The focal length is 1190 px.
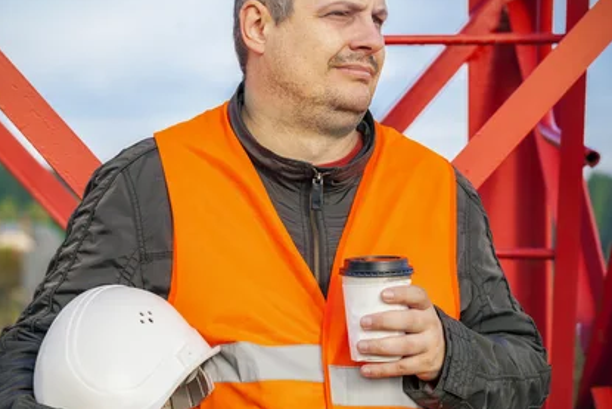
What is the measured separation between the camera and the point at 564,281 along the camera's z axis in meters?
4.35

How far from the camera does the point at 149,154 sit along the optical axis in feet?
9.03

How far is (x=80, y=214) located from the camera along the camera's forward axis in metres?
2.65

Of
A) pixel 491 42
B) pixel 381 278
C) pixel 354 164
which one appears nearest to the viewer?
pixel 381 278

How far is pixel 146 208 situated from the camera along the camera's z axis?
2658mm

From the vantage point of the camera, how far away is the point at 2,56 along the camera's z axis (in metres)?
3.36

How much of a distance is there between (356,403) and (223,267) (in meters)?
0.41

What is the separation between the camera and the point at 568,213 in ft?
14.0

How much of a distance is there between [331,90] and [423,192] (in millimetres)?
320

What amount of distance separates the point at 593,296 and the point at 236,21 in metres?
2.37

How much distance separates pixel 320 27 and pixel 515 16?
2234 millimetres

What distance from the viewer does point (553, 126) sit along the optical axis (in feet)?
15.3

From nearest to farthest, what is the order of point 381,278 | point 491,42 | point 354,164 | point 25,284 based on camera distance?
point 381,278 < point 354,164 < point 491,42 < point 25,284

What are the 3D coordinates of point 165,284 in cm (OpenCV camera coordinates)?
(-31, 18, 263)

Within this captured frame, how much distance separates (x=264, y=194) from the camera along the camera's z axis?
268cm

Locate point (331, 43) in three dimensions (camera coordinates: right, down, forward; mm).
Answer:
(58, -374, 2766)

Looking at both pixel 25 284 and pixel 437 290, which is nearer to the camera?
pixel 437 290

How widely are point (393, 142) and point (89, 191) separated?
29.0 inches

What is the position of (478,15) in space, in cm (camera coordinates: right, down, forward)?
(70, -77, 485)

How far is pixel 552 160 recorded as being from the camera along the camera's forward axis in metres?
4.75

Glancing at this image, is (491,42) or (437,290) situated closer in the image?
(437,290)

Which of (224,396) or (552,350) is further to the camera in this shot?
(552,350)

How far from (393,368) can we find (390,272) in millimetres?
202
